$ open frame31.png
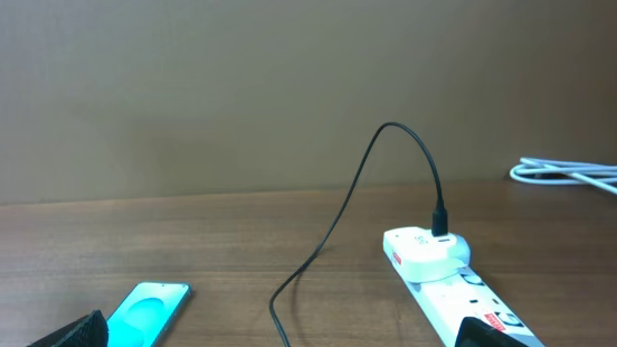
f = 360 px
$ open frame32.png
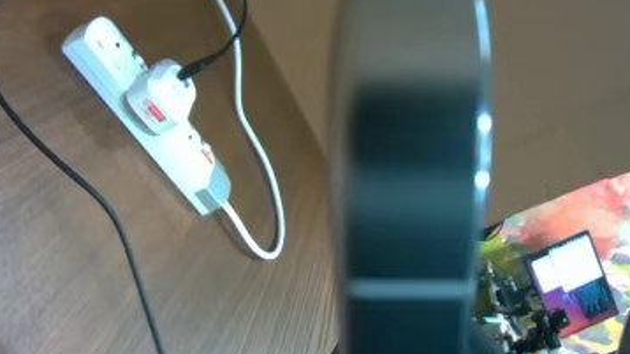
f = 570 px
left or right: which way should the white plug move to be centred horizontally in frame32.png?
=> Right.
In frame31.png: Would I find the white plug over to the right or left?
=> Right.
